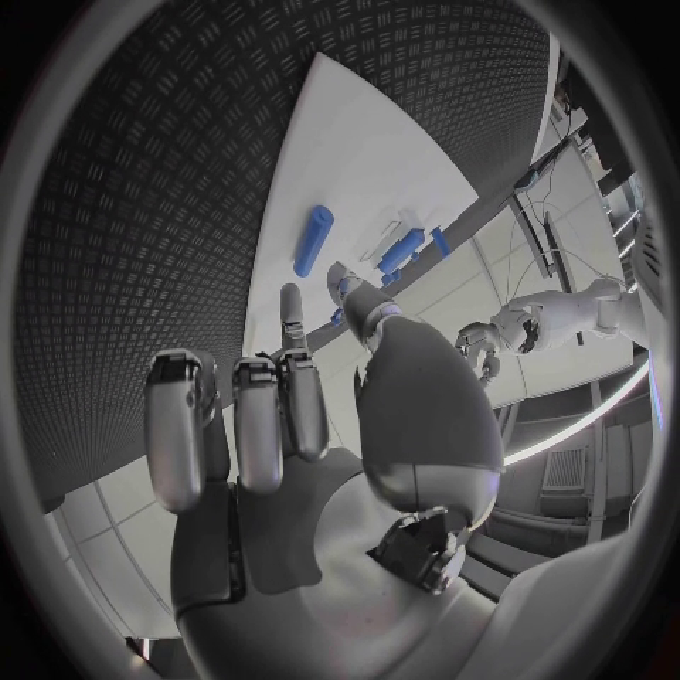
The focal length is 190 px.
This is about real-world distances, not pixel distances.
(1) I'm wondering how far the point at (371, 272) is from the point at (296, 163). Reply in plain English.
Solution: It's about 234 mm.
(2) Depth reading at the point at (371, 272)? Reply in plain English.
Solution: Maybe 297 mm.
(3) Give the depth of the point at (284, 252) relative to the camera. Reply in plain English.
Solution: Depth: 134 mm.
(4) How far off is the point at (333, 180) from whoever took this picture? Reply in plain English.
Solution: 100 mm, roughly.
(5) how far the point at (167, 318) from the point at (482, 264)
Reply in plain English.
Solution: Best guess: 1587 mm.
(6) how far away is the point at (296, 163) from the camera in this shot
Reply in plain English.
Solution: 77 mm or so.
